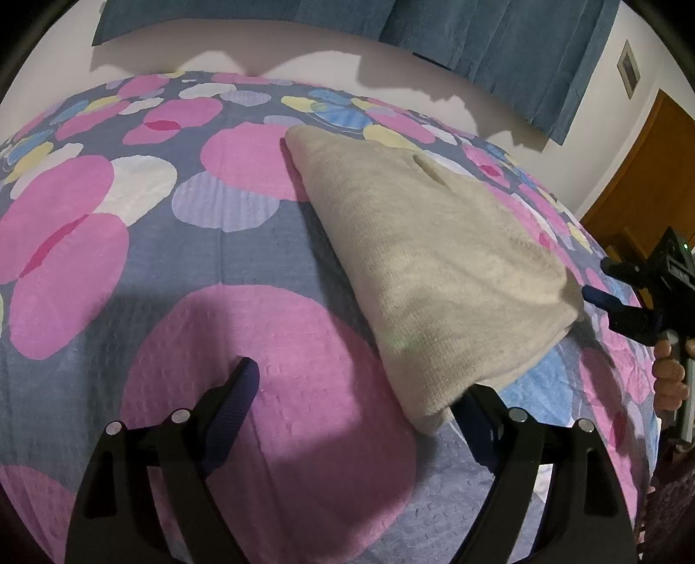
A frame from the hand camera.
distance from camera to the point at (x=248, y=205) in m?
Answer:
0.17
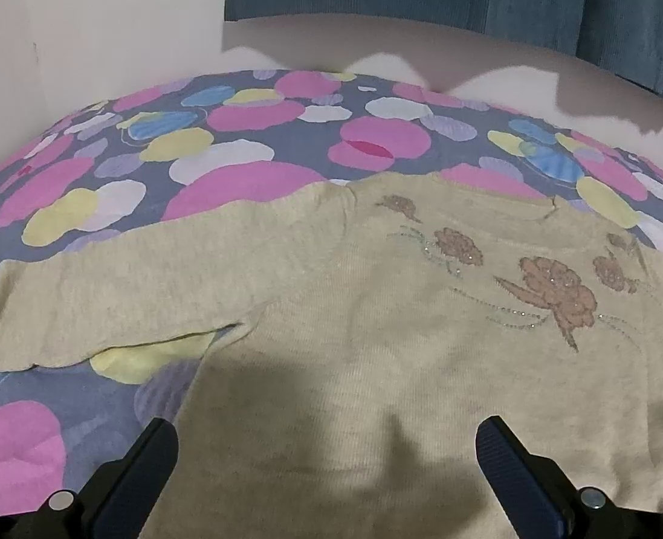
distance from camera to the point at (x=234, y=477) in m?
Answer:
0.14
